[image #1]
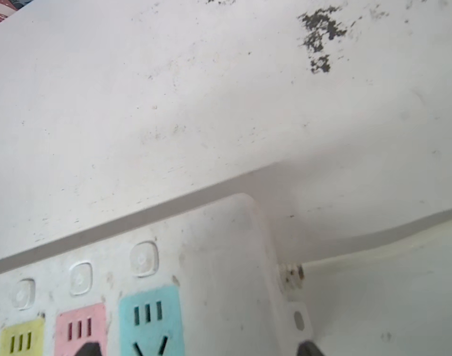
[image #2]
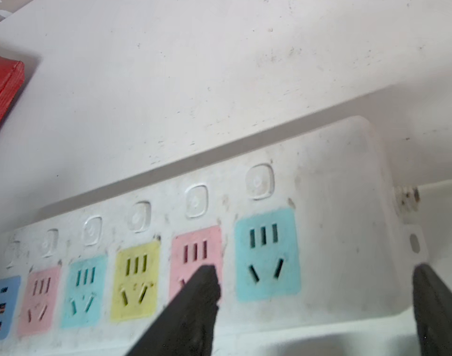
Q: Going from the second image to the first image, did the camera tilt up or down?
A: up
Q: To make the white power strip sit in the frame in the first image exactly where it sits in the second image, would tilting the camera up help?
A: no
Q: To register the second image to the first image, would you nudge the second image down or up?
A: down
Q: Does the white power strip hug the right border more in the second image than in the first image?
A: yes
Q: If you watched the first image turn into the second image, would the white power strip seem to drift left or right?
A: right
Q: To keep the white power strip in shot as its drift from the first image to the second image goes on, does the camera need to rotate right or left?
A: right
